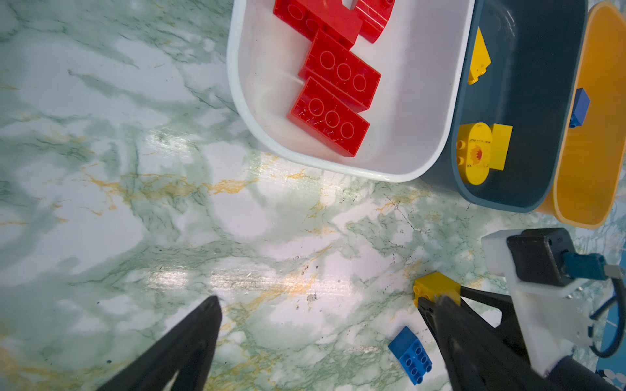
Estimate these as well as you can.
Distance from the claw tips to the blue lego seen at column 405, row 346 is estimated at 22 cm.
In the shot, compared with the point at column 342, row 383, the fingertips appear higher.
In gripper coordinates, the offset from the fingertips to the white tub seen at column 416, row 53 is 9 cm right, 10 cm up and 18 cm forward.
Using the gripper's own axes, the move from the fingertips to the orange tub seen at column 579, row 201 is 38 cm right, 8 cm down and 21 cm forward.
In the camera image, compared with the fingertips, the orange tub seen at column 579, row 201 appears higher.
